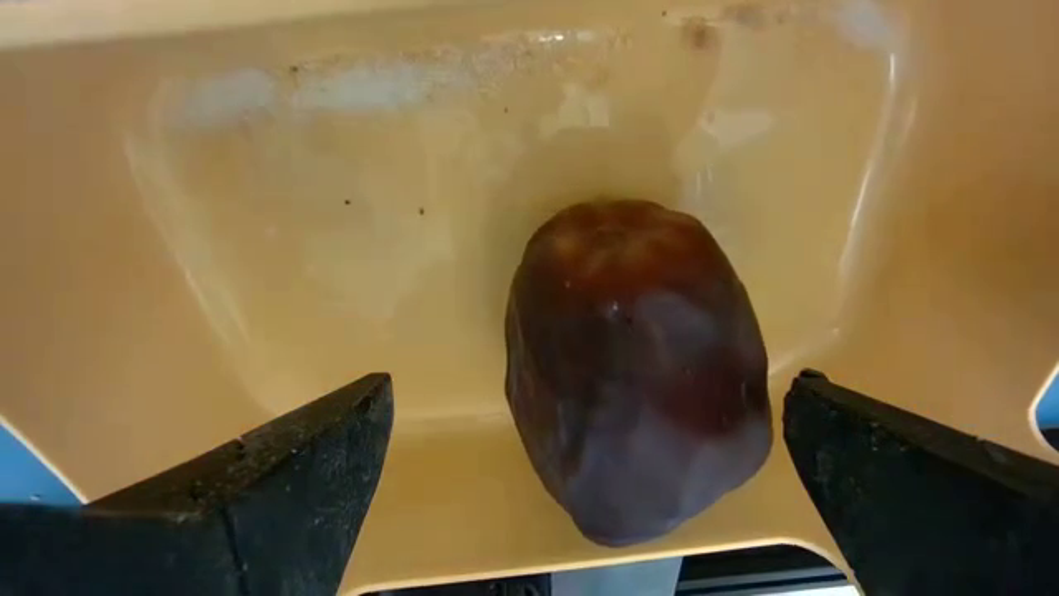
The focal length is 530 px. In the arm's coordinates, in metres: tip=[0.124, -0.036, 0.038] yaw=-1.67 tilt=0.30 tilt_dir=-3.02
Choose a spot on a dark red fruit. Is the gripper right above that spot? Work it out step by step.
Dark red fruit: at (637, 389)
Spot straight below the gripper: (582, 391)
Gap right in the image ≈ 0.008 m
Gap up in the image ≈ 0.010 m
Image right, in the arm's axes = (cos(yaw), sin(yaw)) = (cos(-1.67), sin(-1.67)) = (-0.099, -0.995)
Image up, in the arm's axes = (-sin(yaw), cos(yaw)) = (0.995, -0.099)
Move = gap right × image right + gap up × image up = 0.008 × (-0.099, -0.995) + 0.010 × (0.995, -0.099) = (0.009, -0.009) m
Goal = tip + move = (0.124, -0.036) + (0.009, -0.009) = (0.133, -0.045) m
Distance to move = √(0.009² + (-0.009)²) = 0.013 m
Lined up (within 0.02 m)? 0.013 < 0.02, so yes
